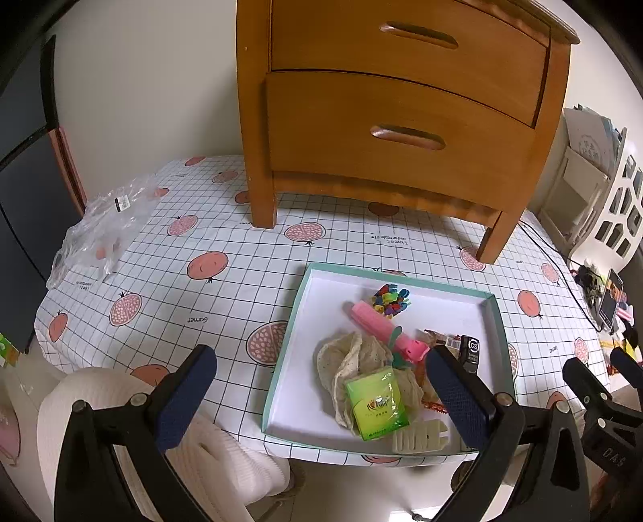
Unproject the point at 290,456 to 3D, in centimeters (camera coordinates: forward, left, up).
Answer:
(20.4, 3.2, -19.1)

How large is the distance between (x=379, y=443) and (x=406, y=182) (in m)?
0.347

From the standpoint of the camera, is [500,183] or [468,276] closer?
[500,183]

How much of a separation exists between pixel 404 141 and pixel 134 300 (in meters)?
0.481

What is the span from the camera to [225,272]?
0.371m

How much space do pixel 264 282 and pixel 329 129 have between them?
24.1cm

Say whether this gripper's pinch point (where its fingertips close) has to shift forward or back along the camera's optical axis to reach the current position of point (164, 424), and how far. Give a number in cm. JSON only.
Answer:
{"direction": "back", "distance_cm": 7.3}

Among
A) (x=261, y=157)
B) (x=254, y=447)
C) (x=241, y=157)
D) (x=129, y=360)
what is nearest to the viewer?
(x=254, y=447)

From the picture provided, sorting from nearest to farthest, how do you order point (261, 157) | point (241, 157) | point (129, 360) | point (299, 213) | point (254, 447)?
1. point (254, 447)
2. point (129, 360)
3. point (261, 157)
4. point (299, 213)
5. point (241, 157)

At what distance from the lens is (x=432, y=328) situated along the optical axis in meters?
0.313

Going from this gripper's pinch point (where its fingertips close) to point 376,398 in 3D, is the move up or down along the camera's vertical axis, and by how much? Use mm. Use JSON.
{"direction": "down", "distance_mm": 79}

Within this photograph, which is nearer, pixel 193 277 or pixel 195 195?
pixel 193 277

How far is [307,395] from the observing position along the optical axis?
0.252 m

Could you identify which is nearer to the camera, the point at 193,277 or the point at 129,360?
the point at 129,360

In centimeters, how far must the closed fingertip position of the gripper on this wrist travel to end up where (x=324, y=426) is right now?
16.2

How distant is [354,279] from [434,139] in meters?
0.235

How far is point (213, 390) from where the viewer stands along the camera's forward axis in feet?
0.806

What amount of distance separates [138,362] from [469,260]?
584 mm

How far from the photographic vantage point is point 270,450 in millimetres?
206

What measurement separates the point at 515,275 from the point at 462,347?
10.91 inches

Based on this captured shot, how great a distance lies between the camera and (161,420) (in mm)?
57

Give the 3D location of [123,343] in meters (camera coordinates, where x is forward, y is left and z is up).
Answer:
(0.269, 0.295, -0.104)

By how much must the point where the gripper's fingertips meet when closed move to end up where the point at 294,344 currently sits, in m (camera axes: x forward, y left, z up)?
(0.162, 0.032, -0.052)

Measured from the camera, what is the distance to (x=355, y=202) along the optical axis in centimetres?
52.2

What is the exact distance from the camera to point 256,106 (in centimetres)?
28.7

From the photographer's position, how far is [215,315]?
31.7 cm

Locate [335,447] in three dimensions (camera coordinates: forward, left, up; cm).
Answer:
(21.3, -1.5, -18.2)
